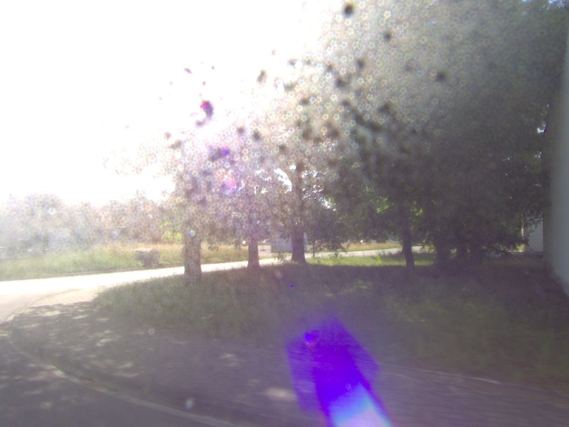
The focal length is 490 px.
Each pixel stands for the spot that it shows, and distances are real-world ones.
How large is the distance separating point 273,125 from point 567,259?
6790 millimetres

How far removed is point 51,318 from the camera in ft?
28.8

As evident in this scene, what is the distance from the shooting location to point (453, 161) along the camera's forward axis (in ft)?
41.3

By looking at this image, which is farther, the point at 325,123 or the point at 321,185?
the point at 321,185

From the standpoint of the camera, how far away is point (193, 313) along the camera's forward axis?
7896 mm

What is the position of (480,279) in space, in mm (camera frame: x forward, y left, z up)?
(14851, -5852, -1926)

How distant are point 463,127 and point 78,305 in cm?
936

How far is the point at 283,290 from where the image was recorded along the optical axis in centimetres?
1109

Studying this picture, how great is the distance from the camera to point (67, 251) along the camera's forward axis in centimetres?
2917

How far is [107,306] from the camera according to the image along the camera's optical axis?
9595 millimetres

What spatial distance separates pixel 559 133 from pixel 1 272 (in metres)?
22.2

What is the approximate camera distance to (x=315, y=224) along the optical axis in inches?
943

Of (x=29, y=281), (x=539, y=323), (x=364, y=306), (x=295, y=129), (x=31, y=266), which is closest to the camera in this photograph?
(x=539, y=323)

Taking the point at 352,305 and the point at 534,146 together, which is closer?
the point at 352,305

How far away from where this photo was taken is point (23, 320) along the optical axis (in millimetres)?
8623

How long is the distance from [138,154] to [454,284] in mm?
9007

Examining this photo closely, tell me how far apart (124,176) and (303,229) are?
10599 mm

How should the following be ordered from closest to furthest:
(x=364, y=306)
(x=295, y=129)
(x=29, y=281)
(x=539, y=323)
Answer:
1. (x=539, y=323)
2. (x=364, y=306)
3. (x=295, y=129)
4. (x=29, y=281)

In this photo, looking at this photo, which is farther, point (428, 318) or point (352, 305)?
point (352, 305)

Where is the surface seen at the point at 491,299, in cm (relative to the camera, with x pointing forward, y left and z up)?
(994, -415, -166)

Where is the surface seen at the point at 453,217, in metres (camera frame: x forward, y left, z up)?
(12.04, -4.09, -0.11)

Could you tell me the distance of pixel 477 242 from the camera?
15.3 m

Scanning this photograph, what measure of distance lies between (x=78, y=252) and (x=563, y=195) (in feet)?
86.8
